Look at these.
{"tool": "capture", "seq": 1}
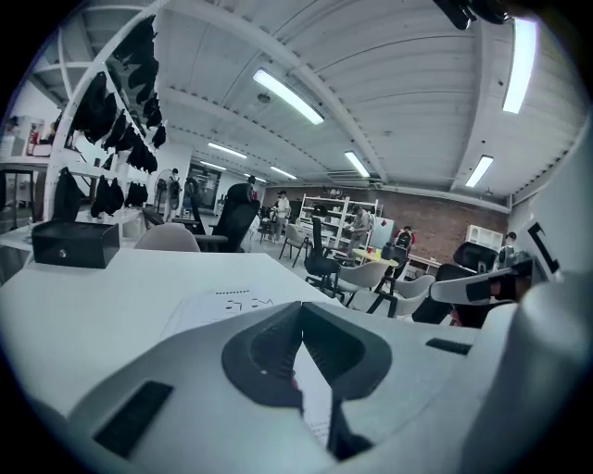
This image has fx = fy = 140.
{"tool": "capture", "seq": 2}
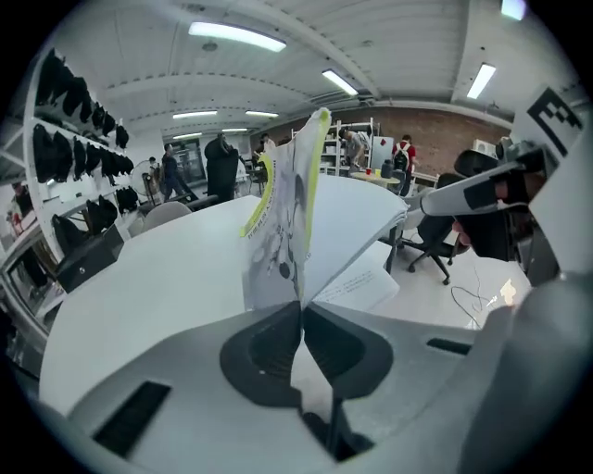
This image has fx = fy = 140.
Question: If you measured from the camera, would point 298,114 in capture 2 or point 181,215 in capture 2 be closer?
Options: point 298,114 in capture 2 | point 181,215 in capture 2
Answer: point 181,215 in capture 2

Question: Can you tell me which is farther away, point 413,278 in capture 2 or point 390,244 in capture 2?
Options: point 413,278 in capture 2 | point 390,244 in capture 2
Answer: point 413,278 in capture 2

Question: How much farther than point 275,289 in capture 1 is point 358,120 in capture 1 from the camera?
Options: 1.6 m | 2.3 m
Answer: 1.6 m

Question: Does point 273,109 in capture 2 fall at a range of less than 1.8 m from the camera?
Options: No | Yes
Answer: No

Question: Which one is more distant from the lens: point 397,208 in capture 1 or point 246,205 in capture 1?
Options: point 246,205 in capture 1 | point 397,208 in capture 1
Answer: point 397,208 in capture 1

